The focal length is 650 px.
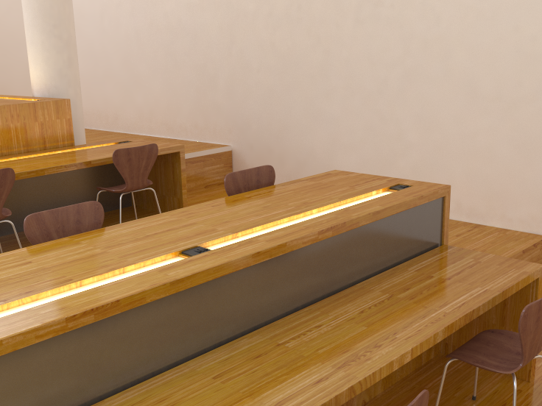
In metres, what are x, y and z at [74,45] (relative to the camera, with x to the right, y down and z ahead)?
(-1.73, -1.39, 5.70)

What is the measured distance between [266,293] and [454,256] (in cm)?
122

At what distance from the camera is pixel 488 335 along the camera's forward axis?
2.94 metres

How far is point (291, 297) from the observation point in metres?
2.66

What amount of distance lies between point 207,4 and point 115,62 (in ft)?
5.79

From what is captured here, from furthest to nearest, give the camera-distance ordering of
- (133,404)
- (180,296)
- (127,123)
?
(127,123) → (180,296) → (133,404)

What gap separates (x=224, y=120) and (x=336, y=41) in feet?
5.23

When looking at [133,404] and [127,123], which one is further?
[127,123]

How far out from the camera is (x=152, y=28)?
7.15 m

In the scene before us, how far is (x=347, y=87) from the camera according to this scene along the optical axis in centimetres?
553

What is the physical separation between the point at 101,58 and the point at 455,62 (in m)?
4.64

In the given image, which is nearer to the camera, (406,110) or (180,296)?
(180,296)

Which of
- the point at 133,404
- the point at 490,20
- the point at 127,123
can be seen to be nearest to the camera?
the point at 133,404

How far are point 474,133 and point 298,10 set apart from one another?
1920 mm

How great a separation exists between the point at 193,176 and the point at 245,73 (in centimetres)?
112

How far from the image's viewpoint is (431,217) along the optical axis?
340 cm

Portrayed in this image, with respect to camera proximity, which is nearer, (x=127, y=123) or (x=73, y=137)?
(x=73, y=137)

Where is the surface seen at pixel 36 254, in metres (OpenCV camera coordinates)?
(-0.90, 0.20, 2.47)

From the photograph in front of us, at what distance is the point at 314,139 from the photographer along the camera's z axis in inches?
232

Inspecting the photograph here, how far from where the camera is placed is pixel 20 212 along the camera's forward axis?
5006mm

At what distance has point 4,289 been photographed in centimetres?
211

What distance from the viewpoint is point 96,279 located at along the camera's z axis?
2221 millimetres

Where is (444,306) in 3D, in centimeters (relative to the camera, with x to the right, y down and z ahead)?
(71, 42, 270)
